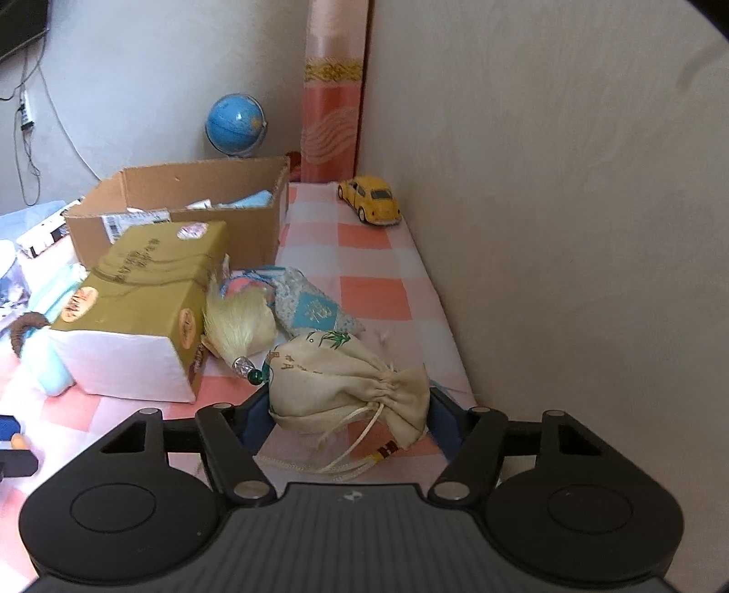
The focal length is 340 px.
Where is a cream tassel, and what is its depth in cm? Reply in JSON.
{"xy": [237, 324], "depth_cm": 19.5}
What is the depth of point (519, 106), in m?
0.16
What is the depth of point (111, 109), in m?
0.90
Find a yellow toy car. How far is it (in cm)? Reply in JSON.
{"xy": [372, 200], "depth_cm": 37.8}
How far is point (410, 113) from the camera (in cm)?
37.5
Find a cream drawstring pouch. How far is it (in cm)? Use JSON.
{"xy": [337, 383], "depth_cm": 12.1}
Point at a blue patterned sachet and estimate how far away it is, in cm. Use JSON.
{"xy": [310, 310], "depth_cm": 23.0}
